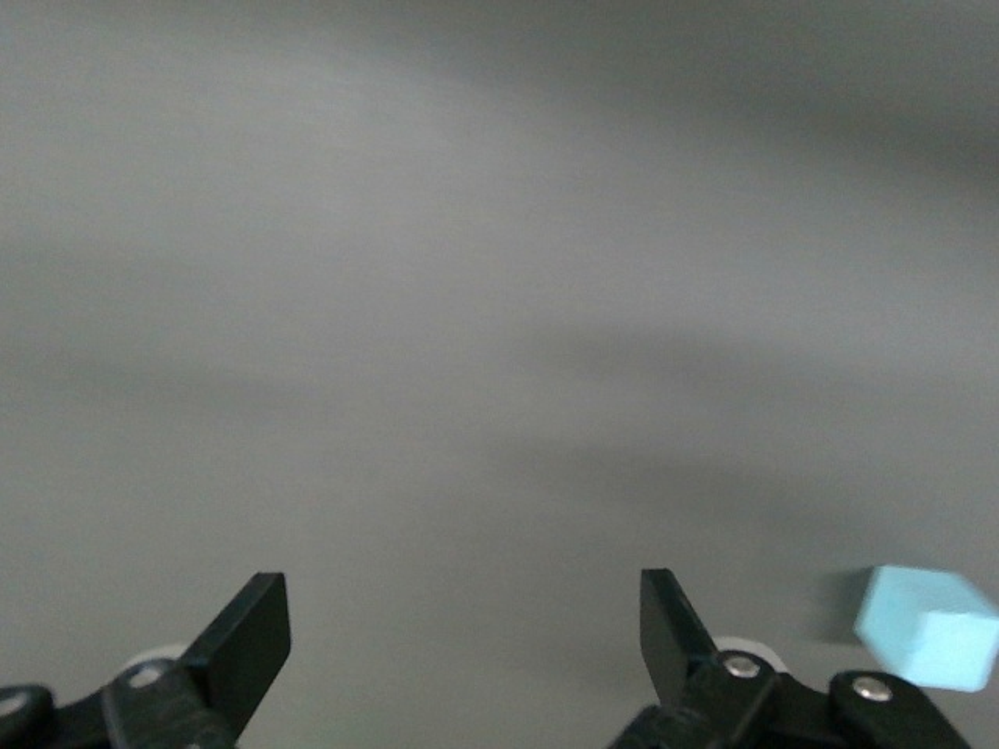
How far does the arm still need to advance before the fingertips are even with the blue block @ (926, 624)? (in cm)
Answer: 24.9 cm in the pointing direction.
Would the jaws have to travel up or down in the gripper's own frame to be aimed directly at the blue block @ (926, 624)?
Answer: It's down in the gripper's frame.
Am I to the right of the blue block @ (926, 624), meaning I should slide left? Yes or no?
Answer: no
